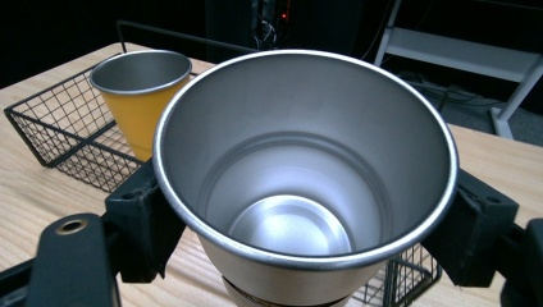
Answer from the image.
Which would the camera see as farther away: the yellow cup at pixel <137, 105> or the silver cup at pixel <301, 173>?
The yellow cup.

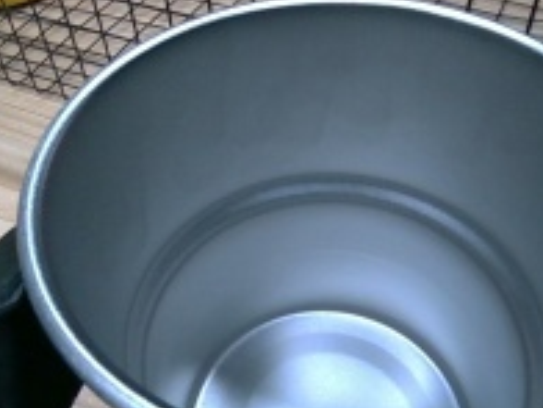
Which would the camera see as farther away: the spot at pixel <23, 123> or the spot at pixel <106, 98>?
The spot at pixel <23, 123>.

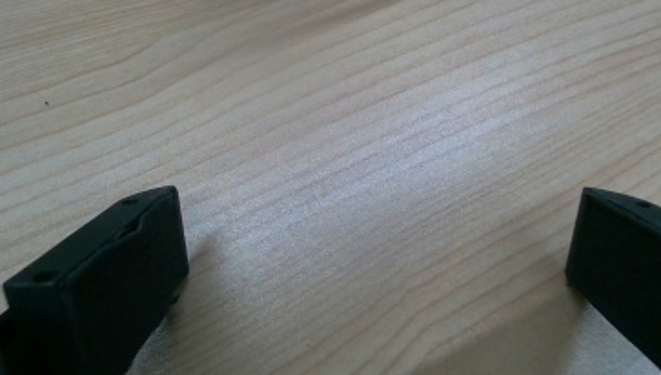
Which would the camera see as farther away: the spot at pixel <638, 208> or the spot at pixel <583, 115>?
The spot at pixel <583, 115>.

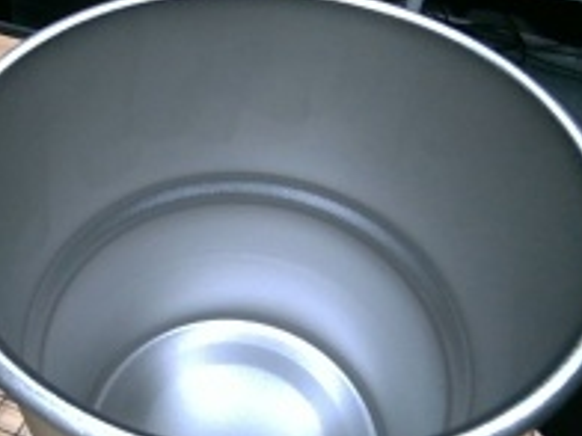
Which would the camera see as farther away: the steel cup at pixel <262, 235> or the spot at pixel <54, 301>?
The steel cup at pixel <262, 235>.

